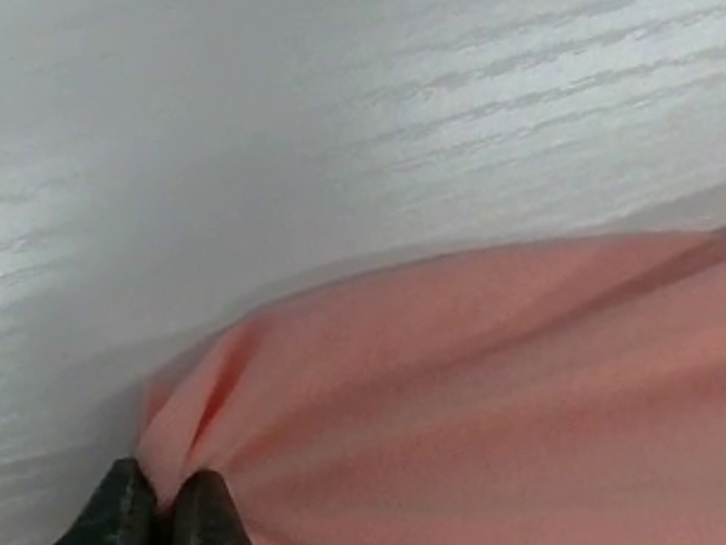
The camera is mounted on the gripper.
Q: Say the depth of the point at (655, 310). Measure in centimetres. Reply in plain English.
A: Roughly 14.5 centimeters from the viewpoint.
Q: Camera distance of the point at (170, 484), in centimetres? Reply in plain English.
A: It's roughly 12.8 centimeters from the lens.
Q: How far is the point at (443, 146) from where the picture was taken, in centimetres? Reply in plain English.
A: 14.3 centimeters or so.
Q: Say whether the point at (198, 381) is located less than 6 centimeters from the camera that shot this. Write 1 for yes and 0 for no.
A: 0
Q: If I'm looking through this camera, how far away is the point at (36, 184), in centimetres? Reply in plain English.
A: I'd say 13.1 centimeters.
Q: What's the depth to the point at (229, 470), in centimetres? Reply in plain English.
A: Approximately 13.7 centimeters.
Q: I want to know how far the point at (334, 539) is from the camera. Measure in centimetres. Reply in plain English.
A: It's about 14.2 centimeters away.
